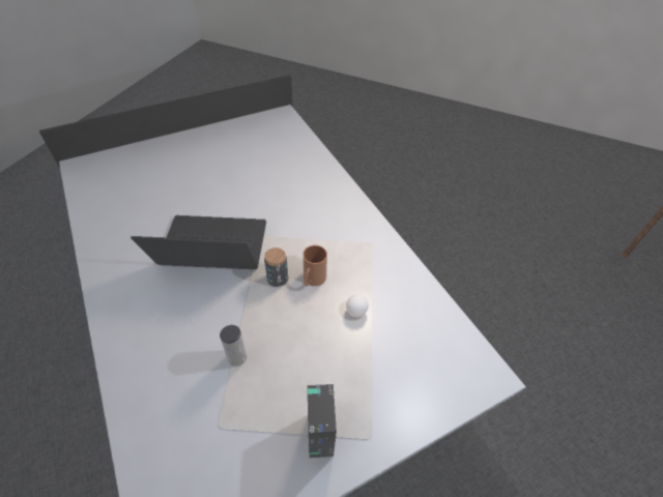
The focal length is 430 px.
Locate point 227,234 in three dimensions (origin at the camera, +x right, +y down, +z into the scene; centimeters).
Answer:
(-35.2, -4.7, 145.0)

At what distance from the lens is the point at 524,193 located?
2.58 metres

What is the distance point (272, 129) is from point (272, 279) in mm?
854

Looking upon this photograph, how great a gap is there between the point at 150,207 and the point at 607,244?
2.29 meters

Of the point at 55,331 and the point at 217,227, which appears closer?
the point at 217,227

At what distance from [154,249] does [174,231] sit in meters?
0.22

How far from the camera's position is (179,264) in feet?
4.45

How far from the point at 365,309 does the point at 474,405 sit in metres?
0.38

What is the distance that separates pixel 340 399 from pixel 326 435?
0.21 metres

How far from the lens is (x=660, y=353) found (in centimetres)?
190.3

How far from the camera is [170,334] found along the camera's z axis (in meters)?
1.21

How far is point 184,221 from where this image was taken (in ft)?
4.87

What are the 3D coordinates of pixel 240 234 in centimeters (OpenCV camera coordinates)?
(-30.7, -4.7, 145.2)

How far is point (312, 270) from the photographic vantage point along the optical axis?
1276mm

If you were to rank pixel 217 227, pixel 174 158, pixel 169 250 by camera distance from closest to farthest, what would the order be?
pixel 169 250 < pixel 217 227 < pixel 174 158

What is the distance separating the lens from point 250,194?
1606 mm

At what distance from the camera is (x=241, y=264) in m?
1.33

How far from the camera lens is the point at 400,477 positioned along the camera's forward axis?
1.54 metres

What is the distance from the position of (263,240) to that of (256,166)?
0.41 metres

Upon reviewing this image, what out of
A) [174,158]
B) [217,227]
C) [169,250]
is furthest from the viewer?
[174,158]

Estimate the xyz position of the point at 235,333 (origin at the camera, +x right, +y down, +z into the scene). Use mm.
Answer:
(-239, 213, 1069)

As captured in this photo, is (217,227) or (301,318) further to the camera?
(217,227)
